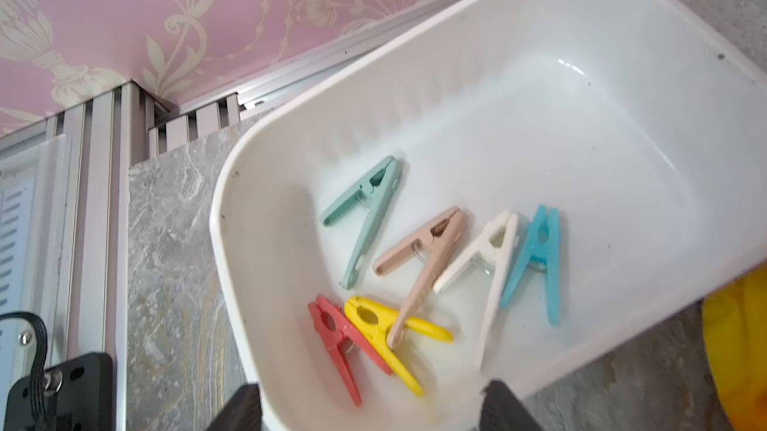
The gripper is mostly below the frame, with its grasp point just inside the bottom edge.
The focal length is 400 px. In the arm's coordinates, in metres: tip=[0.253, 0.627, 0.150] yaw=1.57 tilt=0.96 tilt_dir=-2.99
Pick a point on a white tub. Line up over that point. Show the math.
White tub: pixel (595, 128)
Where the gripper would land: (418, 403)
Offset right in the image ≈ 0.112 m
Offset up in the image ≈ 0.135 m
Image right, in the arm's axes = (cos(yaw), sin(yaw)) = (cos(1.57), sin(1.57)) = (0.001, 1.000)
Image up, in the arm's axes = (-sin(yaw), cos(yaw)) = (-1.000, 0.001)
Move = offset right * image right + offset up * image up = 0.112 * (0.001, 1.000) + 0.135 * (-1.000, 0.001) = (-0.135, 0.112) m
Goal = tip + move = (0.253, 0.627) + (-0.135, 0.112) = (0.118, 0.739) m
Distance to move = sqrt((-0.135)^2 + 0.112^2) = 0.175 m
Lined up to begin with (within 0.02 m)? 0.175 >= 0.02, so no
